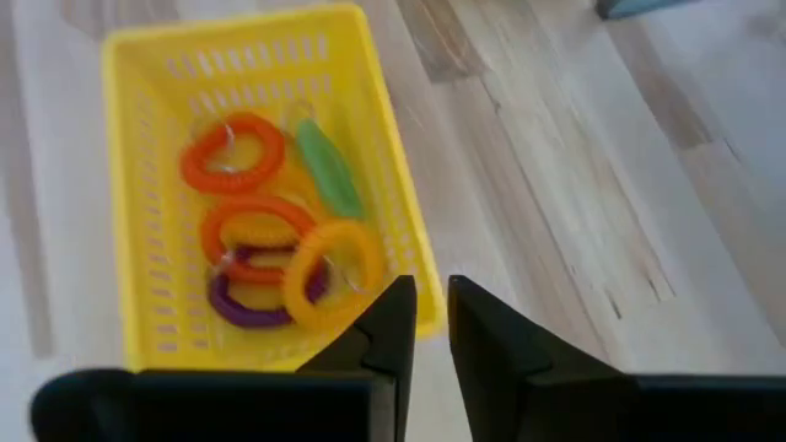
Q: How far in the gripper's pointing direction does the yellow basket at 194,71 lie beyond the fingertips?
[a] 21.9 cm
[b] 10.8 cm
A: b
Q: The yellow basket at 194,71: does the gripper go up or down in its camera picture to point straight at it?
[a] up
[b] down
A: a
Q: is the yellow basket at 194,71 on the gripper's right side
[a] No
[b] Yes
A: a
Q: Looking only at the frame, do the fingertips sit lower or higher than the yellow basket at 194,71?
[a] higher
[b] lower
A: b
